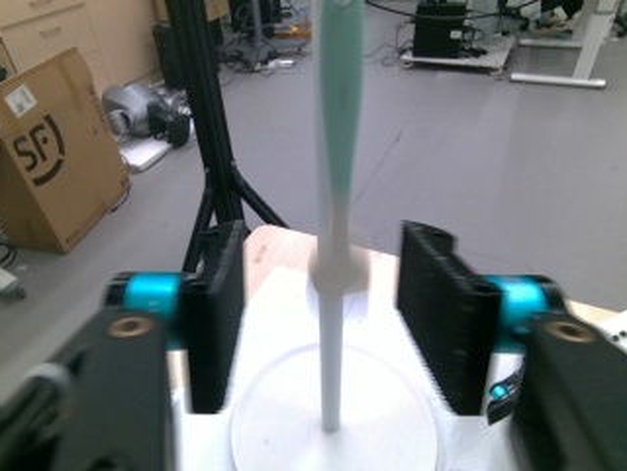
distance from camera to the surface at <253, 75>? Measure in metres. Leave out the unit.
Answer: 3.06
Judge whether the surface at <245, 95> lies more than 2m away from the camera.
Answer: yes
What's the spatial distance between the surface at <600, 106> and the surface at <112, 67>? Measure in metres. Leave out the unit.
Answer: 2.81
What's the depth to the surface at <551, 83>? Measure in metres. Leave out the unit.
Answer: 2.51
I'm trying to tell which is farther from the camera, the surface at <112, 67> or the surface at <20, 191>.
Answer: surface at <112, 67>
Range to the surface at <614, 59>? Measure in metres. Leave out the unit.
Answer: 2.74
